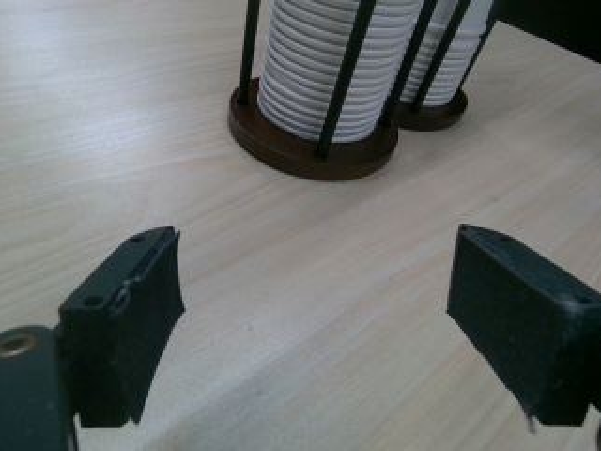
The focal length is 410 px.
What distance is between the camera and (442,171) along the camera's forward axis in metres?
0.262

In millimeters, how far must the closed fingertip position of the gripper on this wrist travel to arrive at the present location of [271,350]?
55

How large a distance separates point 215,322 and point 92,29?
277 millimetres

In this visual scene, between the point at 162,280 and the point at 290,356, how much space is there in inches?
3.17

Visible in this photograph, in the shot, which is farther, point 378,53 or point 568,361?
point 378,53

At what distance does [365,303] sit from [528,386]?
101 mm

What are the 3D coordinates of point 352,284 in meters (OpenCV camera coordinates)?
(0.022, 0.026, 0.181)

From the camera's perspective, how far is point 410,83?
0.282m

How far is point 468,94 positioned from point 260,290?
0.286m

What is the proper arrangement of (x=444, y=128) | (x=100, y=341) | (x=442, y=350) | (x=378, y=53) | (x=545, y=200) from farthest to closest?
(x=444, y=128), (x=545, y=200), (x=378, y=53), (x=442, y=350), (x=100, y=341)

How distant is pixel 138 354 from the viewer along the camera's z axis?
0.072 metres

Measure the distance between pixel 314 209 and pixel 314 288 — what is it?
5.0 centimetres

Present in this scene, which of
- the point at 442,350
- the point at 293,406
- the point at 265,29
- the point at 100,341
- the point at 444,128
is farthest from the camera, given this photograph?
the point at 265,29

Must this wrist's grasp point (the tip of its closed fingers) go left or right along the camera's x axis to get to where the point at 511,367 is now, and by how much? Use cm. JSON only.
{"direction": "right", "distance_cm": 3.8}

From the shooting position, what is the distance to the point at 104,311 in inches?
2.45

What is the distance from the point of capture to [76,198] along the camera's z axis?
0.597ft

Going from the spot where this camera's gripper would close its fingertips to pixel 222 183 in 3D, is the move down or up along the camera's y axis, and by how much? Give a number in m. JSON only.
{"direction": "up", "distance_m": 0.029}

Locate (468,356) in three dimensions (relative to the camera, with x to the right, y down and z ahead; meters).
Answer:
(0.068, 0.053, 0.168)

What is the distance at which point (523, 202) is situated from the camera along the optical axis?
0.256m

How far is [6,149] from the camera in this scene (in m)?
0.194

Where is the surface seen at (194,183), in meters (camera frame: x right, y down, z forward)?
(-0.054, -0.022, 0.206)

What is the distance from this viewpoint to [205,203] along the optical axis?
197 millimetres

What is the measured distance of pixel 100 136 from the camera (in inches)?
8.50

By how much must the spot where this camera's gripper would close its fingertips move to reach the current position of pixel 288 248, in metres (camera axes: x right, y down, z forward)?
(-0.009, 0.003, 0.074)

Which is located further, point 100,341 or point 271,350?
point 271,350

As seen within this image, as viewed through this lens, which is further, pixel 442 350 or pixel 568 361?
pixel 442 350

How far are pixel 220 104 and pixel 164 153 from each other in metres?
0.066
